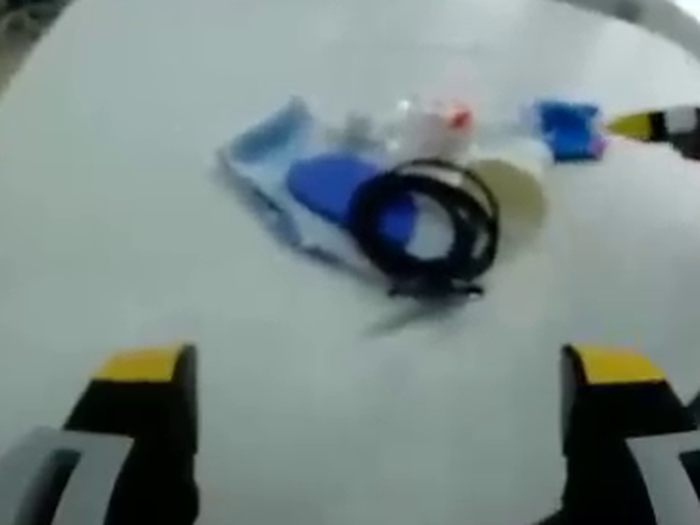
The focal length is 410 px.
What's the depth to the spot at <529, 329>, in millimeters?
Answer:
The depth is 277 millimeters.
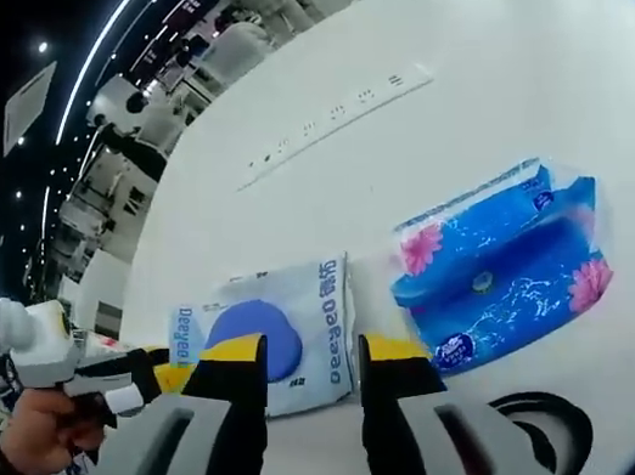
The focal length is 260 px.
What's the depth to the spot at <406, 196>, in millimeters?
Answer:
The depth is 190 millimeters.
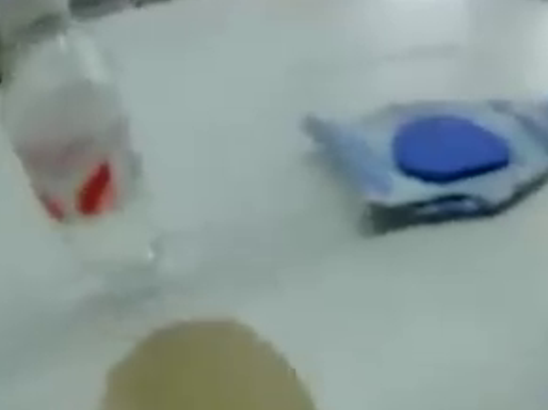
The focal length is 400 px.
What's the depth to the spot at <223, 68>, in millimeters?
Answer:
The depth is 456 millimeters.
